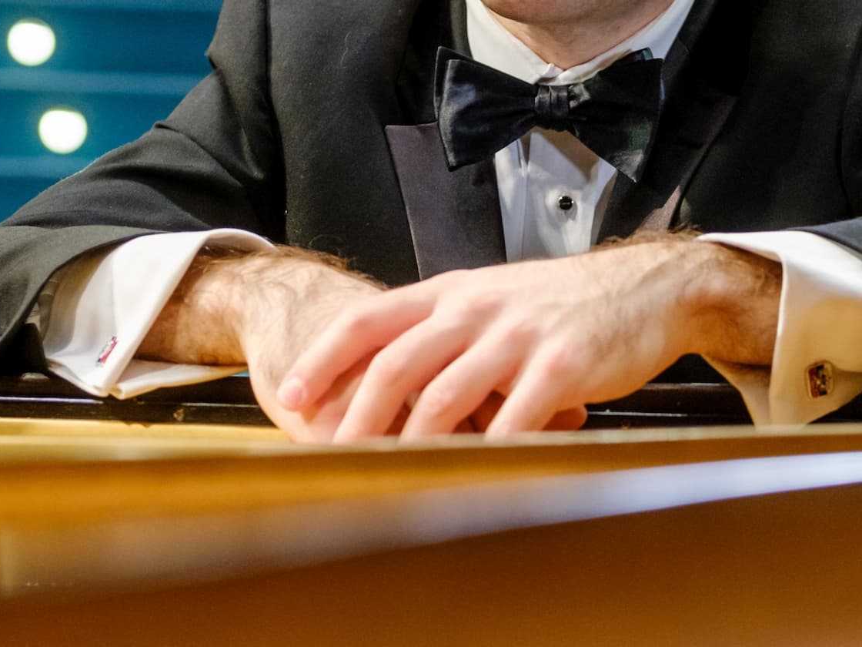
Depth estimate for the black bow tie, please. [mm]
Answer: 844
Depth estimate for the spot at pixel (341, 359), please. [mm]
Answer: 516
Depth estimate for the spot at pixel (759, 130), please. [mm]
Answer: 867
Depth estimate for the spot at pixel (850, 533), please. [mm]
Answer: 379
Depth estimate for the spot at pixel (646, 310), please. [mm]
Answer: 551
Please give distance of the black bow tie seen at (555, 108) from the spot at pixel (646, 310). [mm]
Answer: 314
I'm wondering how far the spot at pixel (341, 359) is from the spot at pixel (850, 533). [mm]
Answer: 197
